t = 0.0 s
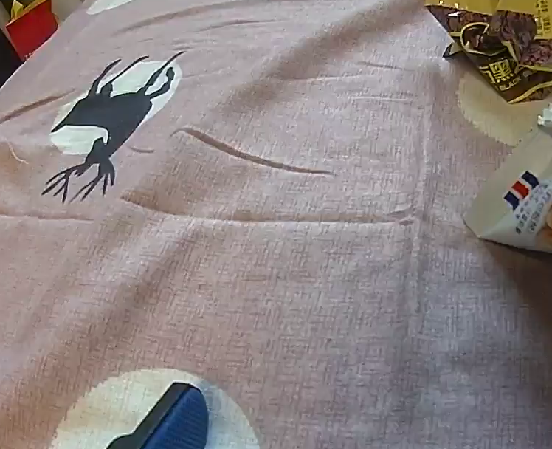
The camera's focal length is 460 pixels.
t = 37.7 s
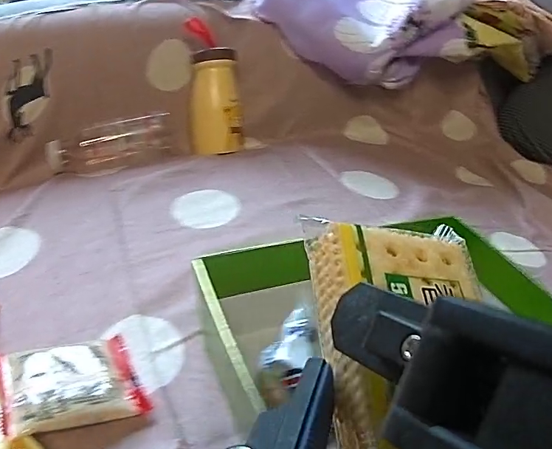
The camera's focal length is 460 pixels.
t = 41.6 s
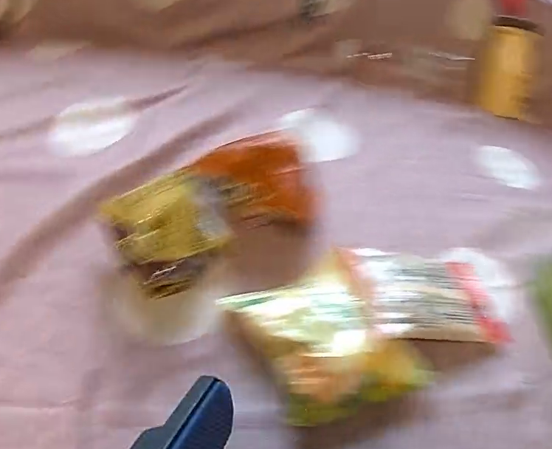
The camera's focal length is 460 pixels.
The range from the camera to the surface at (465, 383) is 9.6 inches.
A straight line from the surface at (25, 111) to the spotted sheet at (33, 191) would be 4.6 inches long.
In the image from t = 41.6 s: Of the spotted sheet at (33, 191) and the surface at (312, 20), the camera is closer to the spotted sheet at (33, 191).
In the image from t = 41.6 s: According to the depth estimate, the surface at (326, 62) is 21.6 inches from the camera.
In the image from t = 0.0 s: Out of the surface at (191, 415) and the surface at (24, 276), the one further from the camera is the surface at (24, 276).
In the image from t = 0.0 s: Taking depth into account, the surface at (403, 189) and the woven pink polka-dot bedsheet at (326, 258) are 1.5 inches apart.
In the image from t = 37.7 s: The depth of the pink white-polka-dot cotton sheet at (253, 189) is 20.1 inches.
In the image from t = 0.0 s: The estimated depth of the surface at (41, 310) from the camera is 5.7 inches.
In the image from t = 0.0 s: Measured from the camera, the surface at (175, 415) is 3.9 inches away.
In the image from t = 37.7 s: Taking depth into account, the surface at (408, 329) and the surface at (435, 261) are 2.6 inches apart.
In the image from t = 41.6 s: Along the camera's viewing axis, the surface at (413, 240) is 13.1 inches out.
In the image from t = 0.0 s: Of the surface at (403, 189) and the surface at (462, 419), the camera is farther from the surface at (403, 189).
